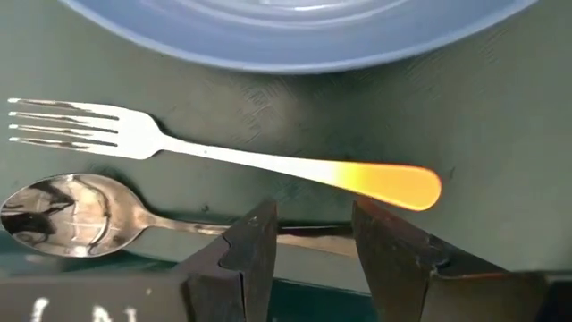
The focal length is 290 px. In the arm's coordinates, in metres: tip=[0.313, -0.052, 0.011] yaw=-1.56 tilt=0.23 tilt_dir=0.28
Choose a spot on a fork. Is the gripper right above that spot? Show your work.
Fork: pixel (120, 133)
Spot straight below the gripper: (313, 192)
Gap right in the image ≈ -0.098 m
Gap up in the image ≈ 0.030 m
Image right, in the arm's axes = (cos(yaw), sin(yaw)) = (cos(-1.56), sin(-1.56)) = (0.011, -1.000)
Image up, in the arm's axes = (-sin(yaw), cos(yaw)) = (1.000, 0.011)
Move = gap right · image right + gap up · image up = -0.098 · (0.011, -1.000) + 0.030 · (1.000, 0.011) = (0.029, 0.098) m
Target = tip + move = (0.313, -0.052) + (0.029, 0.098) = (0.342, 0.046) m
Length of the move = √(0.029² + 0.098²) = 0.102 m
Lined up (within 0.02 m)? 0.102 ≥ 0.02, so no
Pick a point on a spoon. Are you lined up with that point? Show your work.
Spoon: pixel (76, 215)
Spot straight below the gripper: (313, 192)
Gap right in the image ≈ -0.114 m
Gap up in the image ≈ -0.009 m
Image right, in the arm's axes = (cos(yaw), sin(yaw)) = (cos(-1.56), sin(-1.56)) = (0.011, -1.000)
Image up, in the arm's axes = (-sin(yaw), cos(yaw)) = (1.000, 0.011)
Move = gap right · image right + gap up · image up = -0.114 · (0.011, -1.000) + (-0.009) · (1.000, 0.011) = (-0.010, 0.114) m
Target = tip + move = (0.313, -0.052) + (-0.010, 0.114) = (0.303, 0.062) m
Length of the move = √((-0.010)² + 0.114²) = 0.114 m
Lined up (within 0.02 m)? 0.114 ≥ 0.02, so no
